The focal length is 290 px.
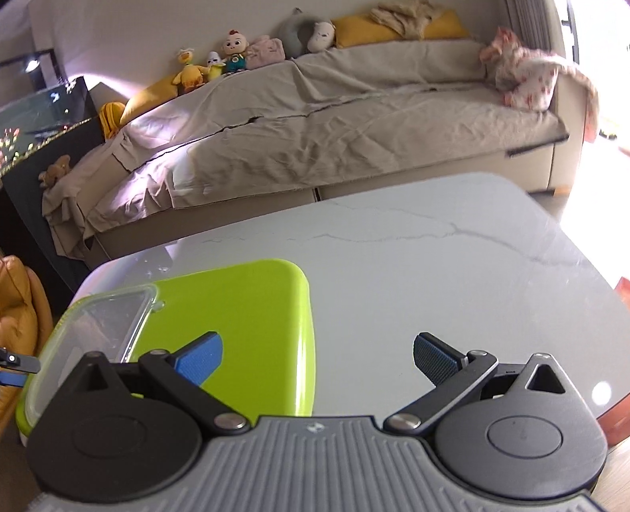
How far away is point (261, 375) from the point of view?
18.5cm

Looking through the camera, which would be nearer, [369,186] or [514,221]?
[514,221]

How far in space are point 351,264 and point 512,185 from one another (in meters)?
0.422

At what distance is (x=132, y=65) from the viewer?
51.21 inches

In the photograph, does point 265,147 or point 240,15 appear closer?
point 265,147

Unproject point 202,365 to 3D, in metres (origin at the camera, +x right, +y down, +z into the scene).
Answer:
(-0.044, 0.042, 0.104)

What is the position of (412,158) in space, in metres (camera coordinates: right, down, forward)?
(0.334, -0.337, 0.954)

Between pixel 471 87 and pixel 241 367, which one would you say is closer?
pixel 241 367

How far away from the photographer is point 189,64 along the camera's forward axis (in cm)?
131.6

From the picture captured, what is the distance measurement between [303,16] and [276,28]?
0.162 metres

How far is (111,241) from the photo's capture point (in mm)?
1132

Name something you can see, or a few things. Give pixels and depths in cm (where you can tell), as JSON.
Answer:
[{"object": "orange leather chair", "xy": [17, 311]}, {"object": "sofa", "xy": [316, 128], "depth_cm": 102.1}]

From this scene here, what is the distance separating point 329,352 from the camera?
36.0 centimetres

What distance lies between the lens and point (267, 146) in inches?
39.59

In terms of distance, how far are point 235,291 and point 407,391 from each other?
21.3 cm

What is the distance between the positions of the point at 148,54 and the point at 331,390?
6.460 ft

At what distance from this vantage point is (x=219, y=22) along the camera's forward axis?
122.1cm

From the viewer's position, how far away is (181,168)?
1060 millimetres
